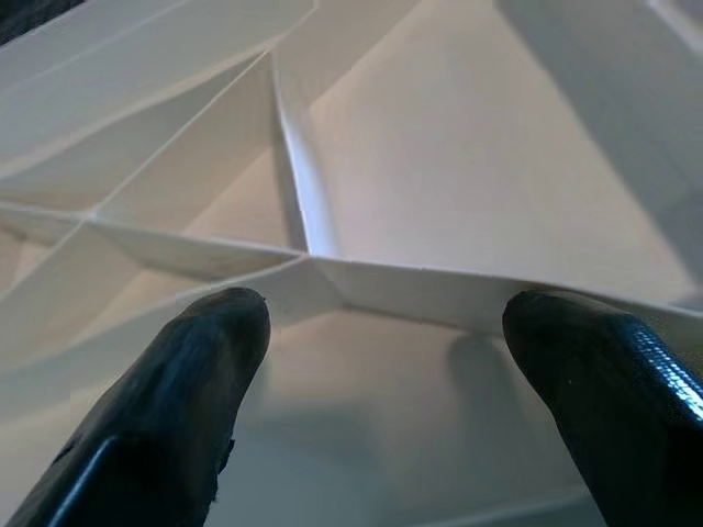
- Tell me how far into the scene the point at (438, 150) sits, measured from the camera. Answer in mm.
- 155 mm.
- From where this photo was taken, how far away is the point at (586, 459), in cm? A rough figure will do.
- 7 cm.
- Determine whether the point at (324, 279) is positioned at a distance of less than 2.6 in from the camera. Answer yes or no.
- No.
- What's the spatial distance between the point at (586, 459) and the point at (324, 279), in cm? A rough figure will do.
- 8 cm.
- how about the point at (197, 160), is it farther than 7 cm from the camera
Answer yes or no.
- Yes.
